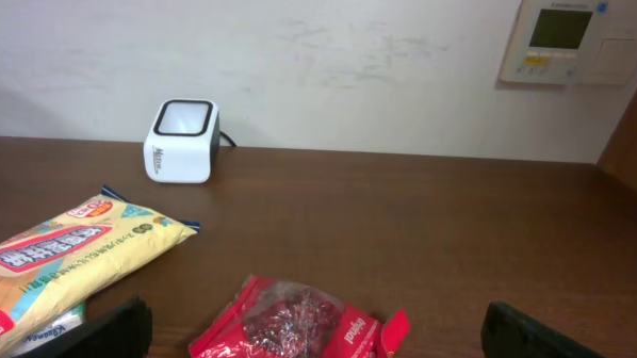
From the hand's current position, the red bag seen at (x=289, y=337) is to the left.
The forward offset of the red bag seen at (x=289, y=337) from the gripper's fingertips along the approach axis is 10.9 centimeters.
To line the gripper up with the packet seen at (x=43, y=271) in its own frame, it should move 20.1 centimeters left and 8.7 centimeters down.
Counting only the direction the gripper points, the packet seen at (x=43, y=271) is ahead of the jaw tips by 13.1 centimeters.
